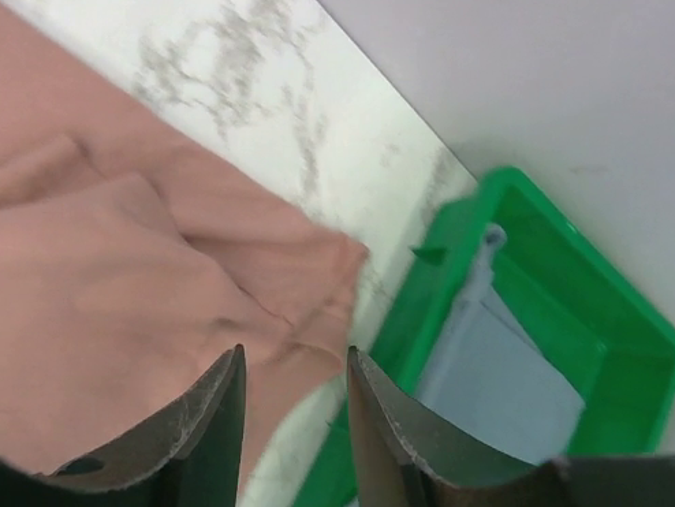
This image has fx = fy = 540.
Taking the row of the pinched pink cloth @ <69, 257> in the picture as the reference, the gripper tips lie below it.
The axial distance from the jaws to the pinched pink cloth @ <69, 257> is 0.102m.
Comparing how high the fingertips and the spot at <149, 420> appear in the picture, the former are higher.
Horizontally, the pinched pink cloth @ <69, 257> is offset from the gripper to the left.
